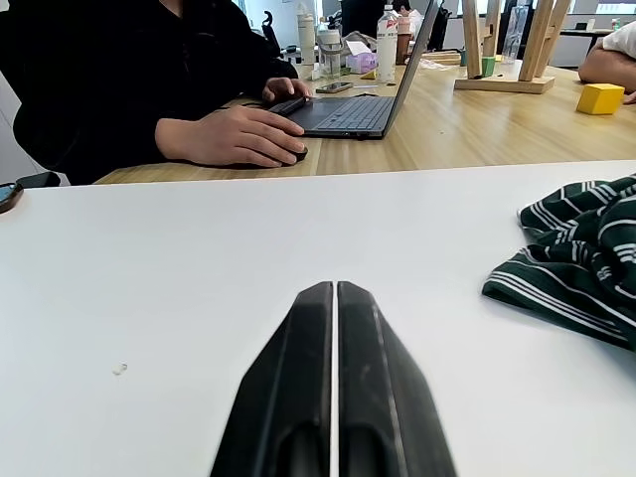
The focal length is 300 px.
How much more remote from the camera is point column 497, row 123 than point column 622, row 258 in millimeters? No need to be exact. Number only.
323
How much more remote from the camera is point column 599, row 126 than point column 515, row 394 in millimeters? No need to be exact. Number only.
299
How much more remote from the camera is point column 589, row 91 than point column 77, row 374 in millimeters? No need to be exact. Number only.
320
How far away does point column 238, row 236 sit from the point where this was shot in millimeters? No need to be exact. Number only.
265
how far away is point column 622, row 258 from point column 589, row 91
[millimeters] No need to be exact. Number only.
512
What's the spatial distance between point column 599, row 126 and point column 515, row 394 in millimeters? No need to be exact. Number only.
509
